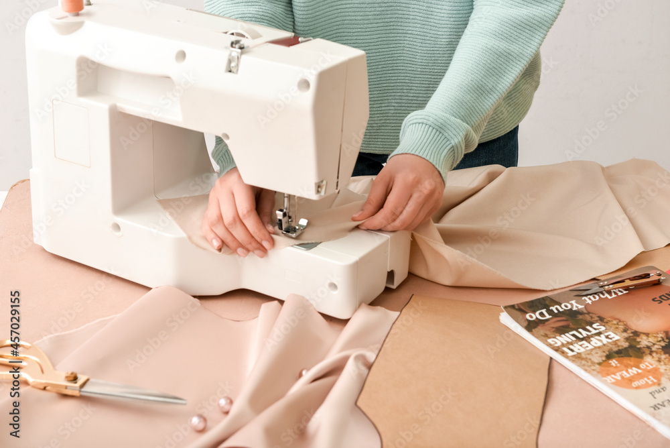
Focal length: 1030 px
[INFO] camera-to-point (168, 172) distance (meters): 1.165
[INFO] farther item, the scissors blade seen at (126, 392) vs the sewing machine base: sewing machine base
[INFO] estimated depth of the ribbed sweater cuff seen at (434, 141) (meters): 1.122
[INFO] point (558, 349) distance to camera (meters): 1.000
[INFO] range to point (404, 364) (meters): 0.961
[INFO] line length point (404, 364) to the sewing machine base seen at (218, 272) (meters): 0.251
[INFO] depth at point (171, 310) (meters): 1.053
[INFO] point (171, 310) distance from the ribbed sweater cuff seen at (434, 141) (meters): 0.334
